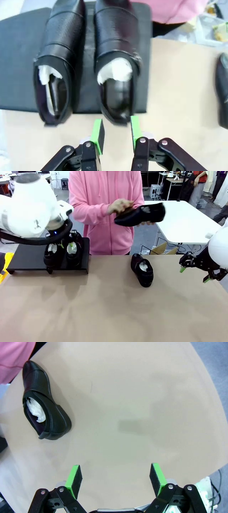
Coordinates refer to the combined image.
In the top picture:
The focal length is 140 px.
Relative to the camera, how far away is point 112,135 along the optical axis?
0.360 m

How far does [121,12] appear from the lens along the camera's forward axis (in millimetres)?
218

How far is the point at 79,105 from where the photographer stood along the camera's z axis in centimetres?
29.7

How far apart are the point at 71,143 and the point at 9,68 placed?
272 mm

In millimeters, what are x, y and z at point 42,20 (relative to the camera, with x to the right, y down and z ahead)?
(-161, -147, 253)

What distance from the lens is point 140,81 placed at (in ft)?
0.956

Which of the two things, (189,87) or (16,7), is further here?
(16,7)

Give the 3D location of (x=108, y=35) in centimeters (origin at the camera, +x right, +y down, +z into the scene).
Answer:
(-0.9, -7.9, 20.4)

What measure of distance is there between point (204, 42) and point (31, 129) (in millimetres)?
1694

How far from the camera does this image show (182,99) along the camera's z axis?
0.371 meters

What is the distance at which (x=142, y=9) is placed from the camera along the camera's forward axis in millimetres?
255

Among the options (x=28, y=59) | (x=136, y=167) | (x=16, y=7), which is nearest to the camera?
(x=136, y=167)

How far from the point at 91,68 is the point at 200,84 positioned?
339mm

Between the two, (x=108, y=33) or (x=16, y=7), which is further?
(x=16, y=7)

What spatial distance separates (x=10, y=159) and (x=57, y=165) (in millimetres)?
484

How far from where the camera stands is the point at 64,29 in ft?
0.679

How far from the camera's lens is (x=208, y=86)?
37.6 centimetres

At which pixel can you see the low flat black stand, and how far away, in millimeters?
(17, 70), 277 millimeters
